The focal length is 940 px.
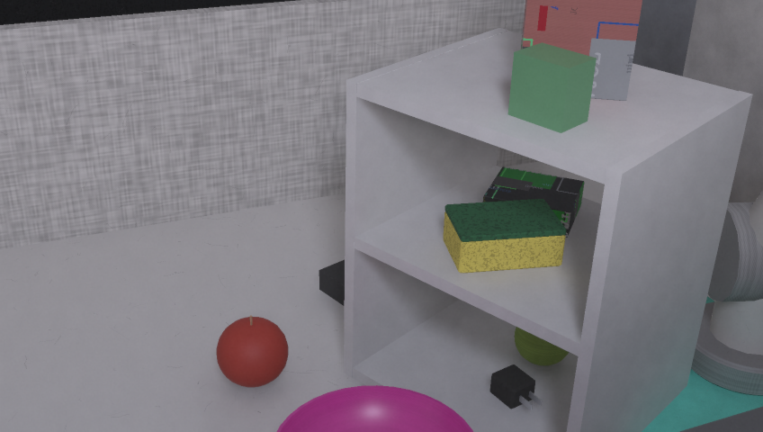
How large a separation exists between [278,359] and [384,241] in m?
0.168

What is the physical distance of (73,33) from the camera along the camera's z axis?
1122 mm

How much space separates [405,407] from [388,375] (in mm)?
73

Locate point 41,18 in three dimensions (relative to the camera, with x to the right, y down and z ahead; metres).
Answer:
(-1.301, -0.756, 3.589)

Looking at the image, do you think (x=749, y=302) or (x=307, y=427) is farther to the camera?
(x=749, y=302)

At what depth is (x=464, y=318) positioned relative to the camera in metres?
1.071

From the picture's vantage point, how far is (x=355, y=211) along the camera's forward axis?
2.944 feet

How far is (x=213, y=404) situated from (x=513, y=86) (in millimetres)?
444

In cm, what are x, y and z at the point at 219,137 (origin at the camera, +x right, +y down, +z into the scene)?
(-21.8, -10.6, 125.7)

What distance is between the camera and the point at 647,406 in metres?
0.912

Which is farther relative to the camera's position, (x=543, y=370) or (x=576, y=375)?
(x=543, y=370)

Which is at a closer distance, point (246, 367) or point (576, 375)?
point (576, 375)

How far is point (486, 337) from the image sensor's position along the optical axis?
1038 mm

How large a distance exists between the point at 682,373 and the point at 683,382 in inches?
0.73

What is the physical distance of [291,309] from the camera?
110.3 centimetres

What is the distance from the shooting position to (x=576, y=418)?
0.793 meters

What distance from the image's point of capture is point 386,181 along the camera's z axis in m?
0.918

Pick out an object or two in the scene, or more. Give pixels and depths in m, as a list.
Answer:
- block (552, 86): 0.739 m
